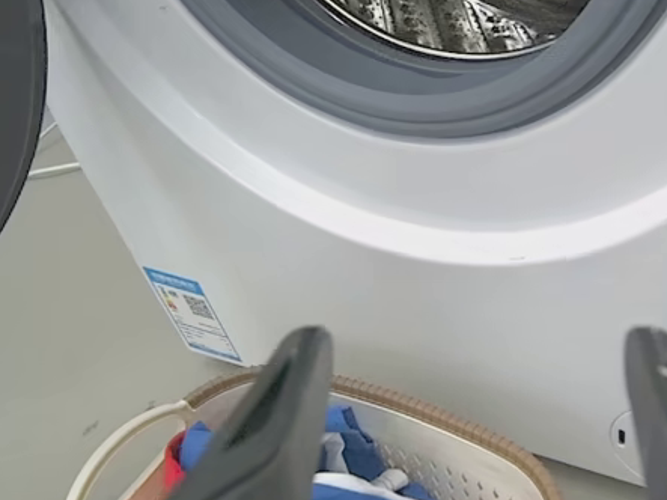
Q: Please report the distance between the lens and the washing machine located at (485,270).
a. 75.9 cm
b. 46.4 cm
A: b. 46.4 cm
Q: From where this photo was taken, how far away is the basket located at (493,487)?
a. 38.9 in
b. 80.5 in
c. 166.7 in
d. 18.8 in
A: d. 18.8 in
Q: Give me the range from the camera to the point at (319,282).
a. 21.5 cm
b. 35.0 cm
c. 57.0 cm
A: c. 57.0 cm
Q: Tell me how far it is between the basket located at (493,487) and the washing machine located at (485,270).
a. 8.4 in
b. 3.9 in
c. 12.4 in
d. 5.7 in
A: d. 5.7 in
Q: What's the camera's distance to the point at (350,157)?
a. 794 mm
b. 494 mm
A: b. 494 mm
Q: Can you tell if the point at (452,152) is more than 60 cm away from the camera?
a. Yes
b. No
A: b. No
